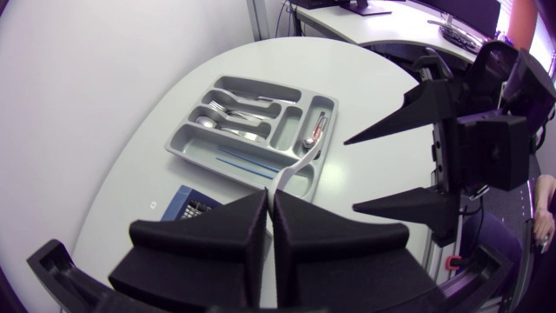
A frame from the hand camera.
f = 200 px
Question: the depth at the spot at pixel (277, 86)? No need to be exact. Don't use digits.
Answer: fifty-one centimetres

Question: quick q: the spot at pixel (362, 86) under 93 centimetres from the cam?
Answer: yep

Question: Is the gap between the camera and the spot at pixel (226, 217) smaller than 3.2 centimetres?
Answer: nope

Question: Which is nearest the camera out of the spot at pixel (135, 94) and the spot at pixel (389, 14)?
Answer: the spot at pixel (135, 94)

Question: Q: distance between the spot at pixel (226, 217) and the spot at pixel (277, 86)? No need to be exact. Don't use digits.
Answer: forty-eight centimetres

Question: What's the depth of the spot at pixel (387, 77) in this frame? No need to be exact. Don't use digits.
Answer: fifty-five centimetres

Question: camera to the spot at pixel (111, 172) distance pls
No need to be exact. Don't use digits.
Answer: forty-nine centimetres

